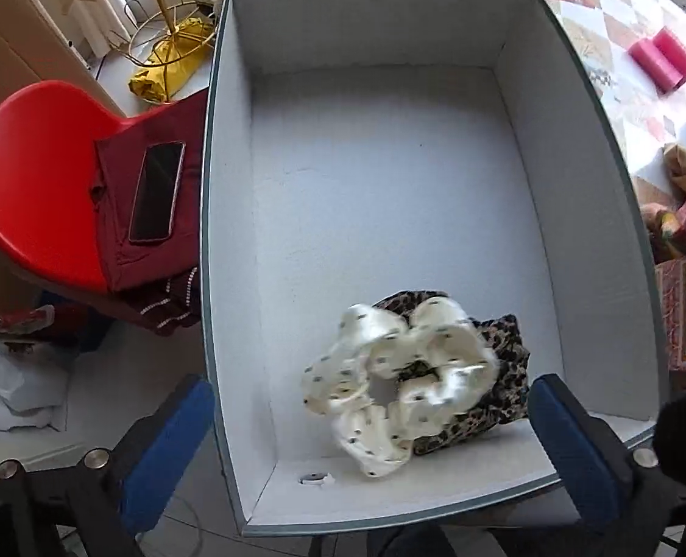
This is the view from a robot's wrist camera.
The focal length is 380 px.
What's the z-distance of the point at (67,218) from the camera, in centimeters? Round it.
~42 centimeters
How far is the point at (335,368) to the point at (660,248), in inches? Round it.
~9 inches
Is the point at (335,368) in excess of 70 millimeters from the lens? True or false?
true
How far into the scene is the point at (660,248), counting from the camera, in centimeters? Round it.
~19 centimeters
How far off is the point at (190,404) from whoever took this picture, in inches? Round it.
~4 inches
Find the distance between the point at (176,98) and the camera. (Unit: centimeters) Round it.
~87 centimeters
